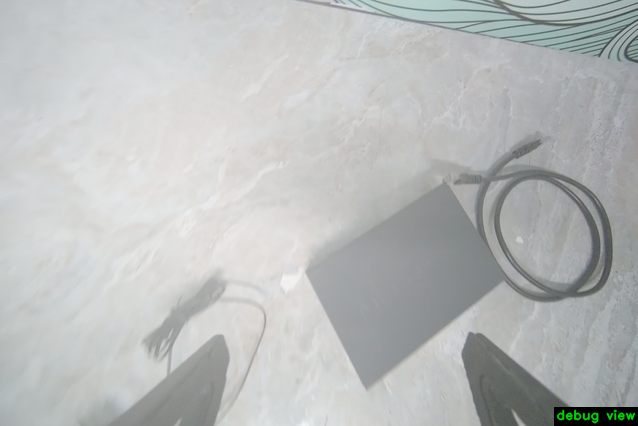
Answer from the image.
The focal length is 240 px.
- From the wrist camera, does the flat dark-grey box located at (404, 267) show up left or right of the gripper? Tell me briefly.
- Right, judging by the image.
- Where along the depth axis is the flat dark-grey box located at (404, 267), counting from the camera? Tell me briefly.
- Roughly 222 mm from the viewpoint.
